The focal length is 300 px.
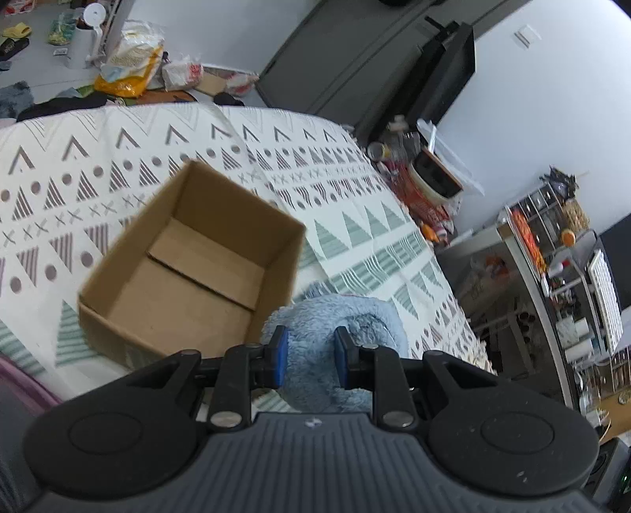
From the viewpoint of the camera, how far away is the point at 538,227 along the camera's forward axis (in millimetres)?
745

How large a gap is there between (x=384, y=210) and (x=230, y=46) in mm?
1200

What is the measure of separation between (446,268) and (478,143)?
1.700 feet

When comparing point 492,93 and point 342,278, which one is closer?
point 342,278

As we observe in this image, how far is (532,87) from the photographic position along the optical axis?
696mm

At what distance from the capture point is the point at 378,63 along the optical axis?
3.426ft

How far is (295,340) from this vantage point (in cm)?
13.9

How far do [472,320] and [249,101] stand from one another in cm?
146.1

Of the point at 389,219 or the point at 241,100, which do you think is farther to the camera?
the point at 241,100

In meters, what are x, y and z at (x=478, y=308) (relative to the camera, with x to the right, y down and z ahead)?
(0.591, 0.160, 0.918)

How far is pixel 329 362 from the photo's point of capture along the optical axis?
0.136m

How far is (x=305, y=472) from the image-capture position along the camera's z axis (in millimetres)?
45

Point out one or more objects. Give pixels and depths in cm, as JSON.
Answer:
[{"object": "fluffy light-blue plush", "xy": [309, 349], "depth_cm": 13.7}, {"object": "open brown cardboard box", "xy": [189, 272], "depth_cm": 30.0}]

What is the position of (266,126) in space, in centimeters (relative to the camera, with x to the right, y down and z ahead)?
(-9.2, -27.2, 53.2)

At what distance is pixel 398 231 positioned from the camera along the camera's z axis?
63.8 centimetres

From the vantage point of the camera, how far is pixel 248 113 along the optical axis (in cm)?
51.7

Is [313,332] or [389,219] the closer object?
[313,332]

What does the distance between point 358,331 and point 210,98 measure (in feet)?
4.526
